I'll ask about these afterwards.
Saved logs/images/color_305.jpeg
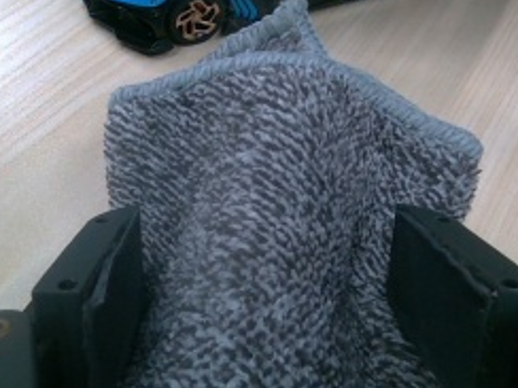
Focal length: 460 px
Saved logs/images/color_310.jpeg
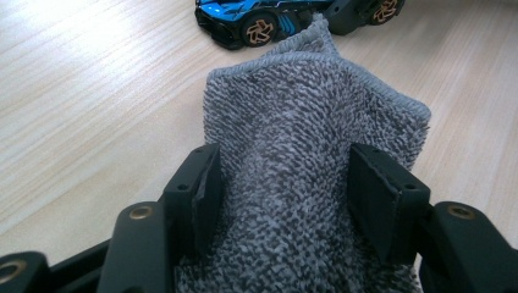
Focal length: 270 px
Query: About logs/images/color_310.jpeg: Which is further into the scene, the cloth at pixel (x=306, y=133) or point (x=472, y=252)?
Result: the cloth at pixel (x=306, y=133)
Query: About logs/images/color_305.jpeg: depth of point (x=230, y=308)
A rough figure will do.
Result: 66 millimetres
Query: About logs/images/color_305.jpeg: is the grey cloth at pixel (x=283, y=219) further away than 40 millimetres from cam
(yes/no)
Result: yes
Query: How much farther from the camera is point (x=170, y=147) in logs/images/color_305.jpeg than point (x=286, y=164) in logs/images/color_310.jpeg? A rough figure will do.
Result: 22 millimetres
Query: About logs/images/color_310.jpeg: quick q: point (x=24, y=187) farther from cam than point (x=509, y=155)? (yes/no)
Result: no
